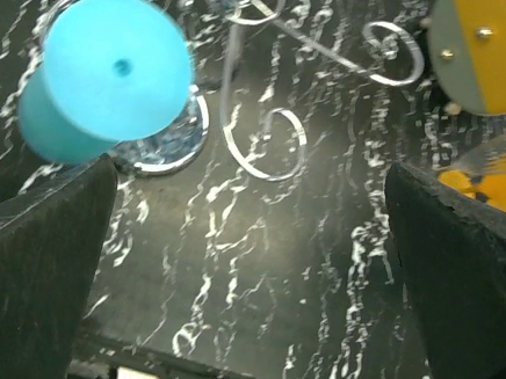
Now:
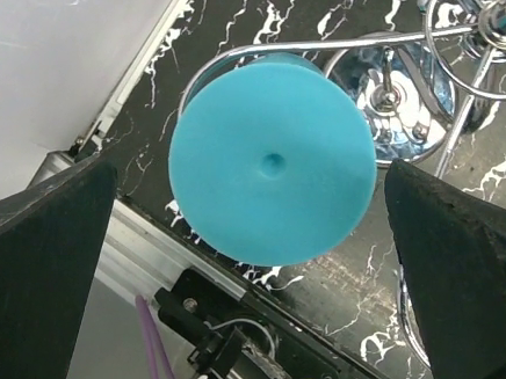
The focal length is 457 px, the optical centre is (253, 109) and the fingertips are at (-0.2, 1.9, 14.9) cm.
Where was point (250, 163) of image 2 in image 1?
[104, 67]
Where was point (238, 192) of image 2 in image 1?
[94, 91]
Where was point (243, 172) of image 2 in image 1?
[101, 75]
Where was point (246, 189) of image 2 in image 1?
[101, 88]
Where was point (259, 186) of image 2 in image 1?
[115, 84]
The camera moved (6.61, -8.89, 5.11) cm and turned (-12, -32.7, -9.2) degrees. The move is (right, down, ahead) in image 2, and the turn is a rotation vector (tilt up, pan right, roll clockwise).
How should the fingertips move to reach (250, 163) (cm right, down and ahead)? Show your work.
In image 1: (104, 67)
Lens distortion: small
Without the rotation = (104, 67) rotated by (12, 32.7, 9.2) degrees = (389, -37)
Parallax in y = -37 - 163 = -200 px
Pixels from centre = -37 - 109 = -146 px
Depth = (focal length * move down - pixels from centre * move ahead) / parallax = (457 * (-8.89) - (-146) * 5.11) / (-200) = (-4062.73 - (-746.06)) / (-200) = -3316.67 / (-200) = 16.6 cm
Right of the camera = (x - centre x) * depth / focal length = (250 - 253) * 16.6 / 457 = -0.1 cm
Down from the camera = (y - centre y) * depth / focal length = (163 - 109) * 16.6 / 457 = 2.0 cm
Offset = (right, down, depth) - fingertips = (-0.1, 2.0, 16.6) - (-0.2, 1.9, 14.9) = (0.1, 0.1, 1.7) cm
Would closing now pinch that exact spot? maybe
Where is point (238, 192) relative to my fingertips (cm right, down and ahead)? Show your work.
In image 1: (94, 91)
Lens distortion: small
Without the rotation = (94, 91) rotated by (12, 32.7, 9.2) degrees = (375, -12)
Parallax in y = -12 - 192 = -204 px
Pixels from centre = -12 - 109 = -121 px
Depth = (focal length * move down - pixels from centre * move ahead) / parallax = (457 * (-8.89) - (-121) * 5.11) / (-204) = (-4062.73 - (-618.31)) / (-204) = -3444.42 / (-204) = 16.9 cm
Right of the camera = (x - centre x) * depth / focal length = (238 - 253) * 16.9 / 457 = -0.6 cm
Down from the camera = (y - centre y) * depth / focal length = (192 - 109) * 16.9 / 457 = 3.1 cm
Offset = (right, down, depth) - fingertips = (-0.6, 3.1, 16.9) - (-0.2, 1.9, 14.9) = (-0.4, 1.2, 2.0) cm
Would closing now pinch that exact spot? no
